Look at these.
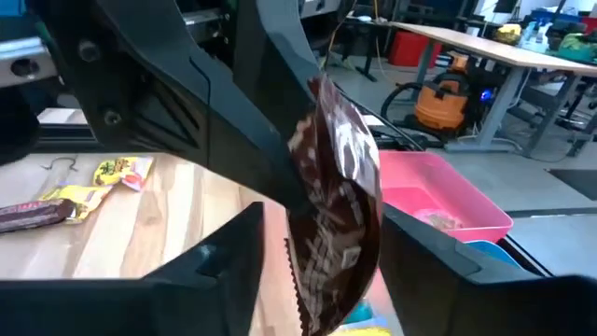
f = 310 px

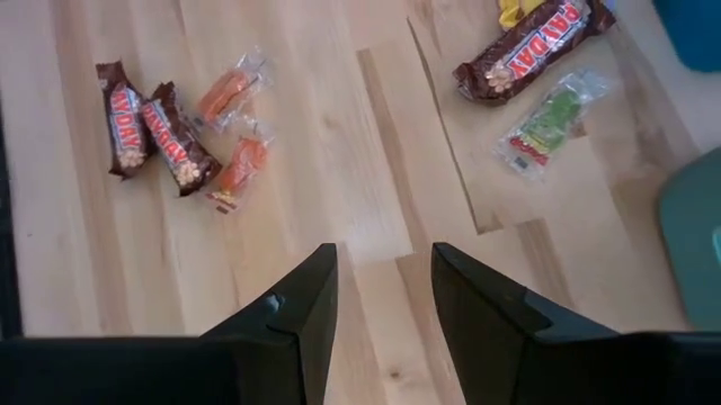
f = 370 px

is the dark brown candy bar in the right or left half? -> right
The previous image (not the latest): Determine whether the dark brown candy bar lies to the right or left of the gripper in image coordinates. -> left
